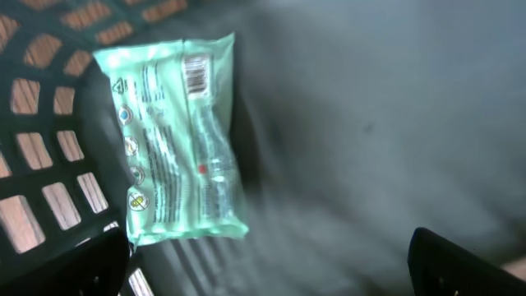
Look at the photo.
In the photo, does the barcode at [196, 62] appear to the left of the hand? yes
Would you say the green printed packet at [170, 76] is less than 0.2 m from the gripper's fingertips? yes
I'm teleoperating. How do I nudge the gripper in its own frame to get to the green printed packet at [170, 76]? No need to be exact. left: 6 cm / up: 4 cm / forward: 10 cm
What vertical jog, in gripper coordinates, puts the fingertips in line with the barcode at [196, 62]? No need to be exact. up: 5 cm
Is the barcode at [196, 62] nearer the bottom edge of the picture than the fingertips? no
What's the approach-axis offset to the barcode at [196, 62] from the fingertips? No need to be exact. 10 cm
